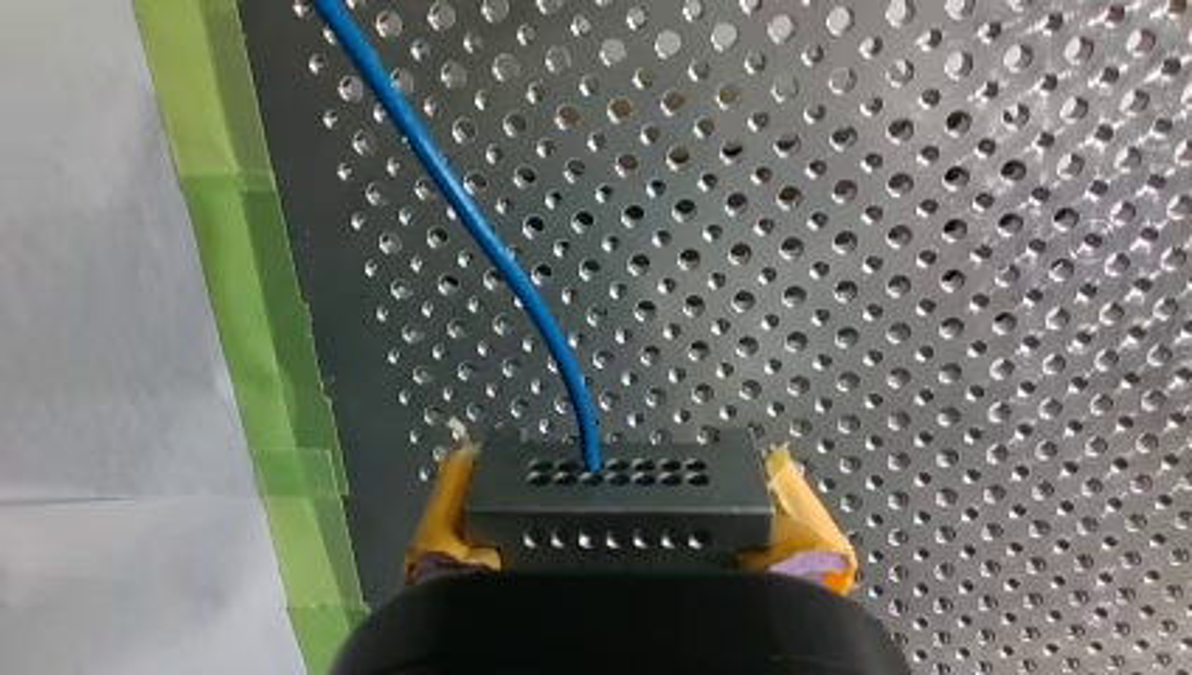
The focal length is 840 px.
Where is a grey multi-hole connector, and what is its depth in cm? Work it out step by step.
Pixel: (673, 510)
Edge pixels: (468, 500), (768, 500)
Size in pixels = 768 - 468 = 300 px
Physical size ≈ 4.0 cm
Distance = focal length × physical size / size in pixels = 840 × 4.0 / 300 = 11.2 cm
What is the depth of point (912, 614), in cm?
40.1
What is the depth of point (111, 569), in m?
0.45
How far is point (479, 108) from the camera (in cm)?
32.0
